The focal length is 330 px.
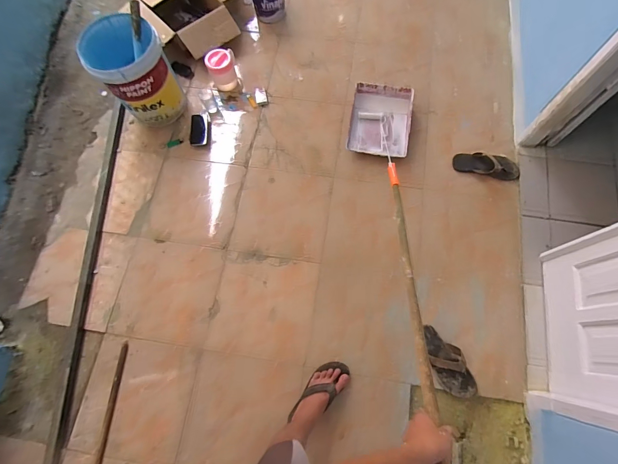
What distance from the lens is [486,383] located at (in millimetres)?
1232

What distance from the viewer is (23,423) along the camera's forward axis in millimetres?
1263

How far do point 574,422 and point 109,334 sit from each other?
1640 mm

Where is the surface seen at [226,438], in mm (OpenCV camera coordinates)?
(-290, 733, 1194)

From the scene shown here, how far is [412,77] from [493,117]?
443 millimetres

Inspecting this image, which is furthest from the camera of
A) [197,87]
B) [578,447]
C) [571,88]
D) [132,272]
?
[197,87]

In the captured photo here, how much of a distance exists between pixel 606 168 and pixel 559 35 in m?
0.626

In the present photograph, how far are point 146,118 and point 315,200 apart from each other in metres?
0.879

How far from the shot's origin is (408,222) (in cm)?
143.1

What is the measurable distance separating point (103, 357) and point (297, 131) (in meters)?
1.259

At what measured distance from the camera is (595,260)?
107.3 cm

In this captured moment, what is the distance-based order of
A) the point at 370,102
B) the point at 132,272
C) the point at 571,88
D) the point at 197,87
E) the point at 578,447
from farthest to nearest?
the point at 197,87
the point at 370,102
the point at 132,272
the point at 571,88
the point at 578,447

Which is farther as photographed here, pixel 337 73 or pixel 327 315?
pixel 337 73

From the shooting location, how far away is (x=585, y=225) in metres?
1.349

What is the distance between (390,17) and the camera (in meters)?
1.818

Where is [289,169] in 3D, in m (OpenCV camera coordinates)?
(-0.088, -0.291, 1.565)

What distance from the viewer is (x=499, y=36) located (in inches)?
67.55

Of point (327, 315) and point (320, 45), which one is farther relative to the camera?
point (320, 45)

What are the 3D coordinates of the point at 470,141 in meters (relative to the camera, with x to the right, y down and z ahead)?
(0.769, -0.428, 1.563)

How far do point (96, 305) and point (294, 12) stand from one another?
1.775m

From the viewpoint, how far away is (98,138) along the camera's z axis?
170.0 centimetres

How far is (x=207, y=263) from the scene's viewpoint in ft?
4.705
